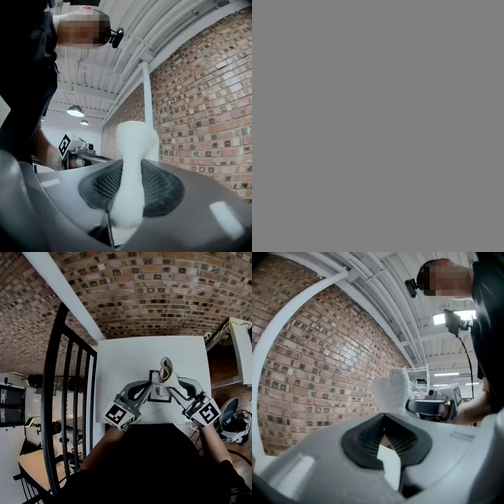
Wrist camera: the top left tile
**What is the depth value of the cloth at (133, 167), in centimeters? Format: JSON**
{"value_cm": 10.1}

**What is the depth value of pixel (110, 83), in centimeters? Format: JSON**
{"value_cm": 216.5}

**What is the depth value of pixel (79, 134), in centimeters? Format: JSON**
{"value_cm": 452.0}

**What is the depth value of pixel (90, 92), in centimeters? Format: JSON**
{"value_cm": 229.2}

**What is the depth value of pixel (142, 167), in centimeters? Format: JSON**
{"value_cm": 9.9}

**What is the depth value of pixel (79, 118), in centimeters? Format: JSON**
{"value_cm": 460.3}

